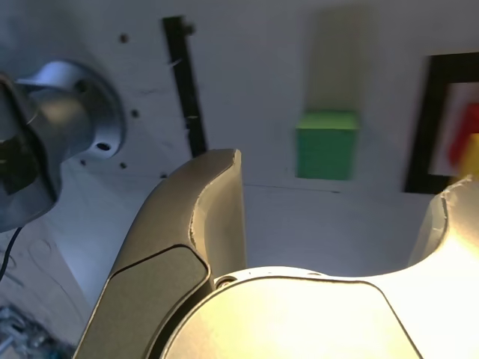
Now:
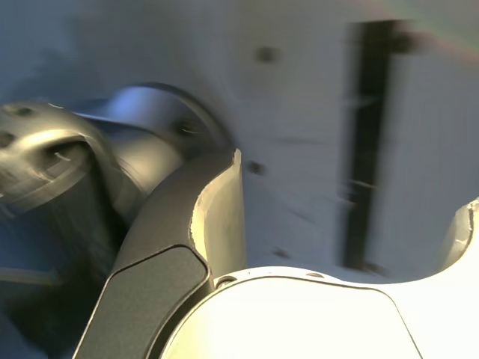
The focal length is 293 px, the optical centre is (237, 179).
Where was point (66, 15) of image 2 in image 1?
[2, 13]
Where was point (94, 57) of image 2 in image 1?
[25, 42]
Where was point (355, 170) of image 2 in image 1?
[184, 108]
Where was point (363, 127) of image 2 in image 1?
[182, 80]
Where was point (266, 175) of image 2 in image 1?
[140, 117]
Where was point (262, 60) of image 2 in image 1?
[122, 41]
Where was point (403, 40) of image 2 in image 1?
[188, 27]
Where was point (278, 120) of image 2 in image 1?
[138, 79]
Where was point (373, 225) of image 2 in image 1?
[206, 145]
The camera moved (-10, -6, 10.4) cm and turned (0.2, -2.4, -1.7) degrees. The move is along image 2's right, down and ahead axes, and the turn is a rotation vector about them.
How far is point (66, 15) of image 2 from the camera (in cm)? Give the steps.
Same point in image 1: (2, 13)
Lens distortion: small
Corrected for the turn = (2, 13) rotated by (-0.2, 2.4, 1.7) degrees = (27, 13)
Shift in x = 27 - 66 = -39 px
Pixels from centre = 27 - 237 = -210 px
Depth = (focal length * move right - pixels from centre * move ahead) / shift = (293 * (-10) - (-210) * 10.4) / (-39) = (-2930 - (-2184)) / (-39) = -746 / (-39) = 19.1 cm
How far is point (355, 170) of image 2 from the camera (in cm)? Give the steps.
Same point in image 1: (184, 108)
Lens distortion: small
Corrected for the turn = (184, 108) rotated by (-0.2, 2.4, 1.7) degrees = (199, 108)
Shift in x = 199 - 355 = -156 px
Pixels from centre = 199 - 237 = -38 px
Depth = (focal length * move right - pixels from centre * move ahead) / shift = (293 * (-10) - (-38) * 10.4) / (-156) = (-2930 - (-395.2)) / (-156) = -2534.8 / (-156) = 16.2 cm
